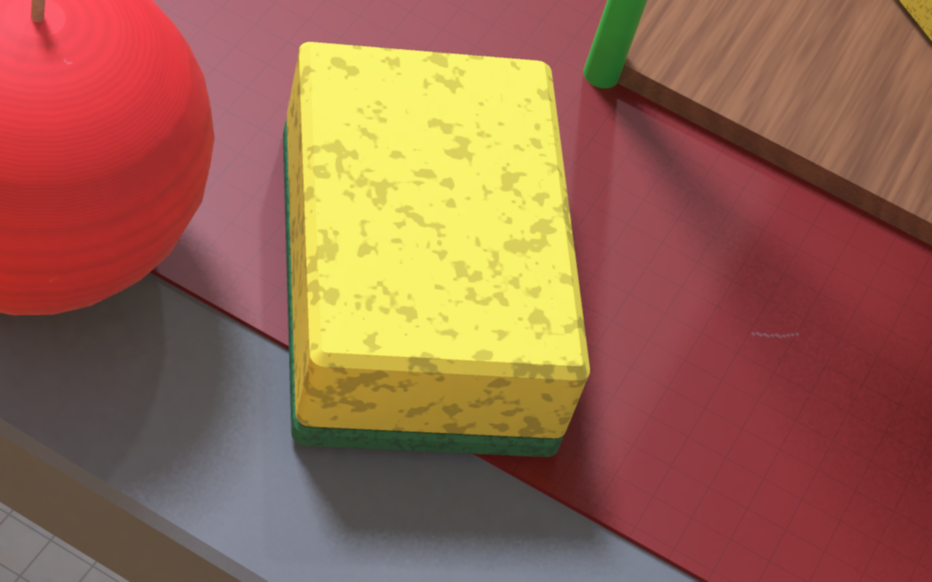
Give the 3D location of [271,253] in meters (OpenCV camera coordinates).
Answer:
(-0.042, -0.008, 0.470)

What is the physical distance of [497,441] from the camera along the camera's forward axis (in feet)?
1.460

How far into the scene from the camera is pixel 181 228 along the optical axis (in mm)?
430

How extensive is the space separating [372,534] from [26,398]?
0.243ft

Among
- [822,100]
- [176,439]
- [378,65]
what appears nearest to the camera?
[176,439]

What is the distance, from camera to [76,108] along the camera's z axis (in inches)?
15.85

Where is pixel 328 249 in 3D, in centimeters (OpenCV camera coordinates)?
(-2.7, -0.8, 43.4)

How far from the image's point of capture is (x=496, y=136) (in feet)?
1.513

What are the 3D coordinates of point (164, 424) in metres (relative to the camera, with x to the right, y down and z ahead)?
(-0.060, 0.027, 0.440)

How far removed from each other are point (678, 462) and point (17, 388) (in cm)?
13.6

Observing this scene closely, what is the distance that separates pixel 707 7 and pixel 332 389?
163 mm

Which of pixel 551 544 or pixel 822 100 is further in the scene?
pixel 822 100

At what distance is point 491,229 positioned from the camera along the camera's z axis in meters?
0.445

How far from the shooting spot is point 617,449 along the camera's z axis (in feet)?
1.496

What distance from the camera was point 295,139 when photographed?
46.5 cm

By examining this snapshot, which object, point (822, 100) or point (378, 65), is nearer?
point (378, 65)

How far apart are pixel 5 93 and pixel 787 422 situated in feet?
0.588

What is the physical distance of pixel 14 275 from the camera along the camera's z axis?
41.2 cm

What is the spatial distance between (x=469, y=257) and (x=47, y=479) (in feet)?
0.310

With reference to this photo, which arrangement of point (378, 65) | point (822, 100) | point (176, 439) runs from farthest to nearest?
point (822, 100)
point (378, 65)
point (176, 439)

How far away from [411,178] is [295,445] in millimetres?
59

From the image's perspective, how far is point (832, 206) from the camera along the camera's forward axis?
0.510 m
